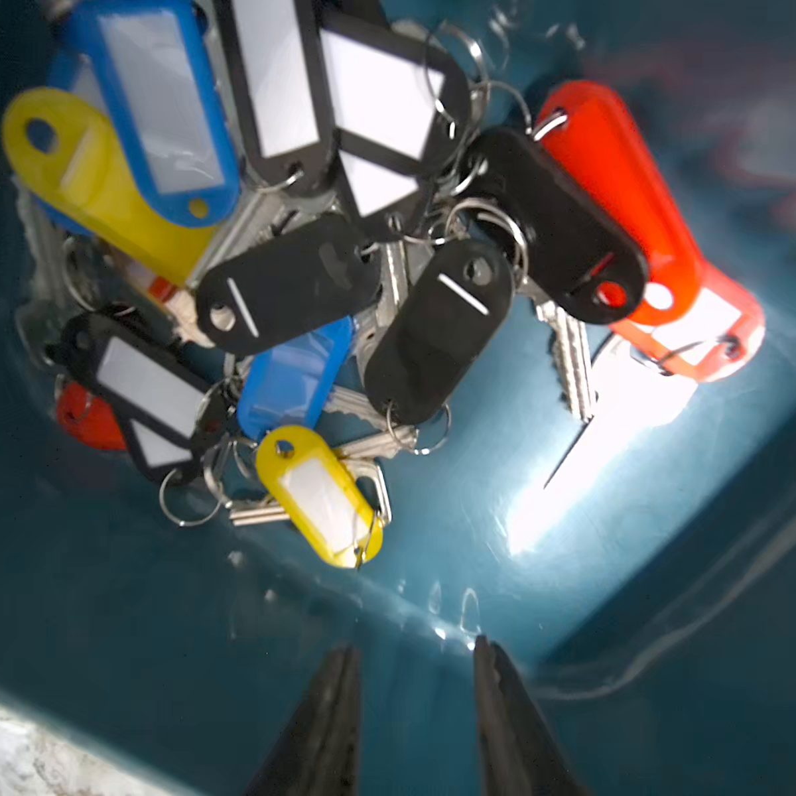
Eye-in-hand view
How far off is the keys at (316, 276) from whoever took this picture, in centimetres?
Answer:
The camera is 10.8 cm from the keys at (316, 276).
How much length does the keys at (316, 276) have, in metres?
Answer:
Around 0.044 m, longest side.
